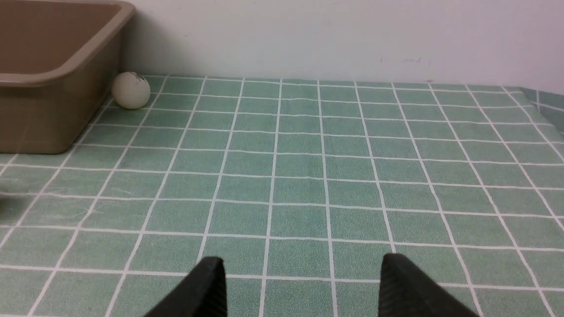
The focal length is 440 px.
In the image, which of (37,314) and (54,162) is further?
(54,162)

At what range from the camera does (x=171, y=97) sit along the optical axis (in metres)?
0.531

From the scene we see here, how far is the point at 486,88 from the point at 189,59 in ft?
1.253

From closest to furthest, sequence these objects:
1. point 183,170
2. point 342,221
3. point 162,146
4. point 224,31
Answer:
point 342,221 < point 183,170 < point 162,146 < point 224,31

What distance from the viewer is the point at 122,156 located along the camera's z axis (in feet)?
1.390

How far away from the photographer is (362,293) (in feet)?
0.972

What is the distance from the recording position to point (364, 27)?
545 millimetres

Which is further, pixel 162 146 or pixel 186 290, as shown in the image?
pixel 162 146

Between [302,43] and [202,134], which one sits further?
[302,43]

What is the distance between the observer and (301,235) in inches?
13.47

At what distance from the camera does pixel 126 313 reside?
279mm

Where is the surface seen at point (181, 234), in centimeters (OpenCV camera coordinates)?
(-7.7, 5.8, 33.9)

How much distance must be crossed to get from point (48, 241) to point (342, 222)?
22.2 cm

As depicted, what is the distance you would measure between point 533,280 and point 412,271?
0.870ft

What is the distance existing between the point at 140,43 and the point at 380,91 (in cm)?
30.5

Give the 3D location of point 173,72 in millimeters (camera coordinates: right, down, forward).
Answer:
(-140, -111, 584)

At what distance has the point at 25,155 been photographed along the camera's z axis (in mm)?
421

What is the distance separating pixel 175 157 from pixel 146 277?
0.149m

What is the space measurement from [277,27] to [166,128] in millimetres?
188

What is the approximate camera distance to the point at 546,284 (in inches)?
12.14

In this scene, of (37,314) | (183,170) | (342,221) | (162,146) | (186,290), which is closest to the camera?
(186,290)

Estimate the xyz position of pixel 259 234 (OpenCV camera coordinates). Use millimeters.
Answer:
(-18, 59, 342)

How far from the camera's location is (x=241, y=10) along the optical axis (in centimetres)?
53.7
